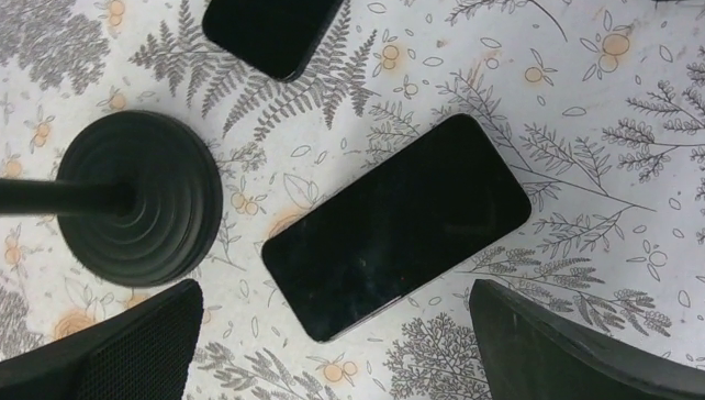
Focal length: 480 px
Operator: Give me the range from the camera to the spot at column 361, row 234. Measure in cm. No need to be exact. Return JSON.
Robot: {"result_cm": 27}
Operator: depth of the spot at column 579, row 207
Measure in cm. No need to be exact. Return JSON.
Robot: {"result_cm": 26}
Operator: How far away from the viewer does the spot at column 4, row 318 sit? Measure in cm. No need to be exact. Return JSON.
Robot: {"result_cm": 32}
